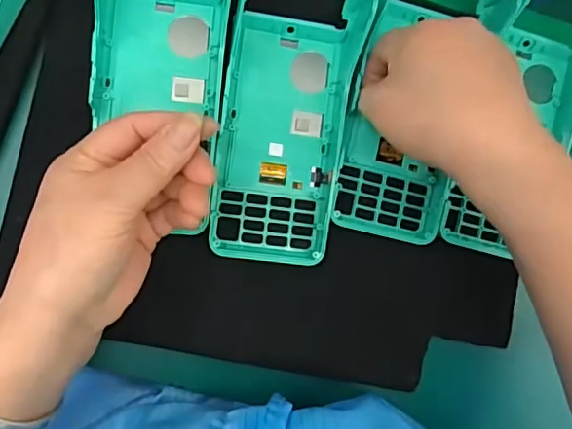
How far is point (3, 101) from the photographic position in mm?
321

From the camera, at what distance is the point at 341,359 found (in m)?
0.36

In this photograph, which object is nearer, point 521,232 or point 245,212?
point 521,232

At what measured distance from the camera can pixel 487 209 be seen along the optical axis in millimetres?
267

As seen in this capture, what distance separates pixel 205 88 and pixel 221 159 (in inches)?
1.82

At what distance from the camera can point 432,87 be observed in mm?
269

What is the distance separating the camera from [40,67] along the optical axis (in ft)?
1.08

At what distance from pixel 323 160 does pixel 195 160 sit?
11.0 cm

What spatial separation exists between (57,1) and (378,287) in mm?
269

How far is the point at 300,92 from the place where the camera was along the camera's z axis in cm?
35.5

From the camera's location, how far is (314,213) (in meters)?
0.36

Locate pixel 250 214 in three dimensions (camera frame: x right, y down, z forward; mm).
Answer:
(-23, 0, 351)

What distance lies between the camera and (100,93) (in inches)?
12.80

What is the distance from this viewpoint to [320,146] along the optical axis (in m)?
0.36

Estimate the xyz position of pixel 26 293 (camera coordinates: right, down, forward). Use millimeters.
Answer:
(-118, 36, 246)

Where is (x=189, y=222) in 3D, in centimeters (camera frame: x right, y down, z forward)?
(-4.9, 0.4, 27.4)

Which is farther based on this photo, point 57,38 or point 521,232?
point 57,38

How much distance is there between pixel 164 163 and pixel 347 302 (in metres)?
0.16

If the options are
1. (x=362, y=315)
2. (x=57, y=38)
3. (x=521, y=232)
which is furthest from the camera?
(x=362, y=315)

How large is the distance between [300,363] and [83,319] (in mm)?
155

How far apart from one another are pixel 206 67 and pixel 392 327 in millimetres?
207

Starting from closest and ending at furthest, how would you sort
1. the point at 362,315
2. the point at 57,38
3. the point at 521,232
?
the point at 521,232, the point at 57,38, the point at 362,315

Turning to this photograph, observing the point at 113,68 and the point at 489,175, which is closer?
the point at 489,175
